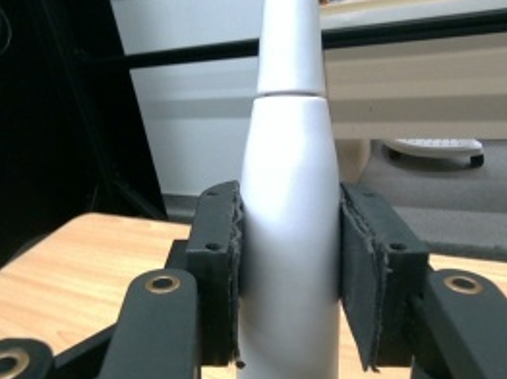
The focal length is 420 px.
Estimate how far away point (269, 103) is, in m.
0.100
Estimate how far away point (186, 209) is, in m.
1.720
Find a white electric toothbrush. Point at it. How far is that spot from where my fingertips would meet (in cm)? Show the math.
Where the fingertips would meet: at (283, 223), depth ≈ 11.2 cm
White electric toothbrush: at (289, 180), depth ≈ 9.4 cm
Forward = object depth - fingertip depth = 9.4 - 11.2 = -1.8 cm
Right of the fingertips ≈ 0.0 cm
Down from the fingertips ≈ -1.1 cm
Distance = sqrt(forward^2 + right^2 + down^2) = sqrt((-1.8)^2 + 0.0^2 + (-1.1)^2) = 2.1 cm
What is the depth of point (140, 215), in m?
1.561
